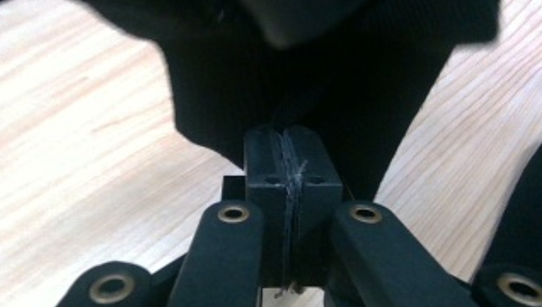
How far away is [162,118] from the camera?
0.796 ft

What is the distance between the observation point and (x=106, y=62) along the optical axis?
0.287 meters

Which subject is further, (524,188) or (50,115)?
(50,115)

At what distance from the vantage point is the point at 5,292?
0.173 meters

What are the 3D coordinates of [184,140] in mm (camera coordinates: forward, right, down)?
(229, -54, -8)

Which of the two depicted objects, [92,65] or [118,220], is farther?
[92,65]

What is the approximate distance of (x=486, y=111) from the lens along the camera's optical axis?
0.761 feet

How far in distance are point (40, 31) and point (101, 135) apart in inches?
6.62

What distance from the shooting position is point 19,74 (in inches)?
11.19

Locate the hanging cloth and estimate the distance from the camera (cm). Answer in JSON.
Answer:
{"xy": [292, 67], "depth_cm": 11.1}

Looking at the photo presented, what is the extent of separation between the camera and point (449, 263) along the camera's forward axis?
6.90 inches

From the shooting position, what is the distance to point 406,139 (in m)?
0.222

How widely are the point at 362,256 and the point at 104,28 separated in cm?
33.0

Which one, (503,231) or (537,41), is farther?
(537,41)

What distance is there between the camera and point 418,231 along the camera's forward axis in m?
0.185

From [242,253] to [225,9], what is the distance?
0.043 m

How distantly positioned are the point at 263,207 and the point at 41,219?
176mm

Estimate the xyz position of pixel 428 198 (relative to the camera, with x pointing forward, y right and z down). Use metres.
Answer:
(0.197, 0.080, 0.023)
